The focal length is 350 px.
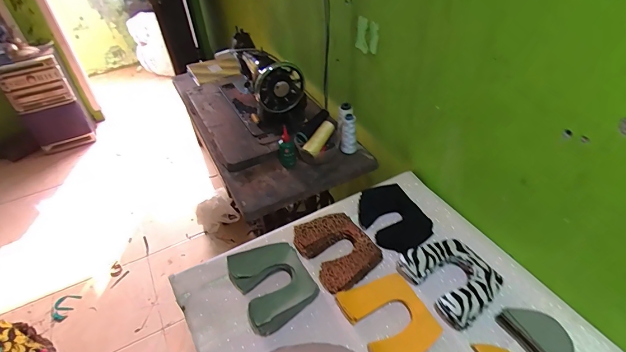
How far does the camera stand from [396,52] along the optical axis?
860 mm

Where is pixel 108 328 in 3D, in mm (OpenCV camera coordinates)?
(-850, 634, 1469)

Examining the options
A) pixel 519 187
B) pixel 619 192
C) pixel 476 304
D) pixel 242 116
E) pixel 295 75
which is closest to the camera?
pixel 619 192

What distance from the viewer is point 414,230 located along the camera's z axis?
2.506ft

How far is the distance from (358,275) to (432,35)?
504mm

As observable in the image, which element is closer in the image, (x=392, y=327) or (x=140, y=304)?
(x=392, y=327)

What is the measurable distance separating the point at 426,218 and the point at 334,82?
555 mm

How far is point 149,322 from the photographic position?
4.755 ft

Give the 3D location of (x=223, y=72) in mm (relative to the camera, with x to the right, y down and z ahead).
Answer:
(-357, -413, 1415)

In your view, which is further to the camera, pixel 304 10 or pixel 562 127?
pixel 304 10

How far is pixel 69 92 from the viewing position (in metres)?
2.403

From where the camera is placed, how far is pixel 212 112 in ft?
3.665

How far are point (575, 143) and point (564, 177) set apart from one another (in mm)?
61

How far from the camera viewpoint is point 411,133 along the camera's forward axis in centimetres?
91.0

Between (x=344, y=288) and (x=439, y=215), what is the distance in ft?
0.951

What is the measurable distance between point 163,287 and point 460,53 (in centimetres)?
149.2

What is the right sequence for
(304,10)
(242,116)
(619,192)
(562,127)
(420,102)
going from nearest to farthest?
(619,192) → (562,127) → (420,102) → (242,116) → (304,10)

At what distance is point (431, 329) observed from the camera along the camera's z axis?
1.950ft

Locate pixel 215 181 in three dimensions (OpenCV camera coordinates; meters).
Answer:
(-0.608, 0.037, 2.216)

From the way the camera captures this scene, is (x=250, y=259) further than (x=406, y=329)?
Yes

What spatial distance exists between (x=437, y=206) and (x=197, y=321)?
1.857ft

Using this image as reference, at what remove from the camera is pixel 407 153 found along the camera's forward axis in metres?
0.957

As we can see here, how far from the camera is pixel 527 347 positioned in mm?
578
